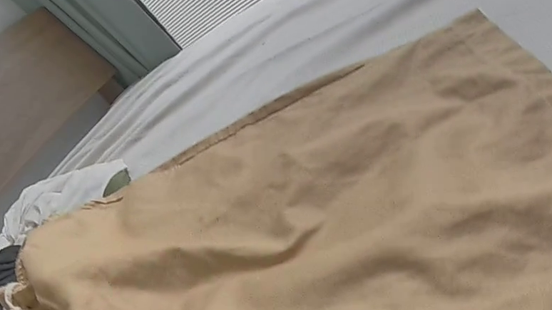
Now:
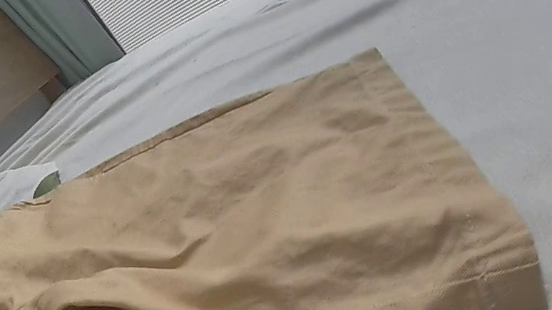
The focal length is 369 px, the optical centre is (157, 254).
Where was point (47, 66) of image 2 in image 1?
[103, 68]
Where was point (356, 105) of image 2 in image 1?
[472, 70]
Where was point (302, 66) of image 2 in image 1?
[391, 36]
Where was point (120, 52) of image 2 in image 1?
[177, 47]
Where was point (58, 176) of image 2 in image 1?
[128, 173]
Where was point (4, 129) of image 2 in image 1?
[65, 133]
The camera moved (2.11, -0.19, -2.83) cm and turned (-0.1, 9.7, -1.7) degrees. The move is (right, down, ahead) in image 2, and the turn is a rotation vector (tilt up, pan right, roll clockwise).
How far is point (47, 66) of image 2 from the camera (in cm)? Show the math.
Match in image 1: (103, 68)
Lens distortion: too large to triangulate
Depth ≈ 129.7 cm
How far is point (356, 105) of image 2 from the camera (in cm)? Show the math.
Match in image 1: (472, 70)
Lens distortion: too large to triangulate
Depth ≈ 20.2 cm
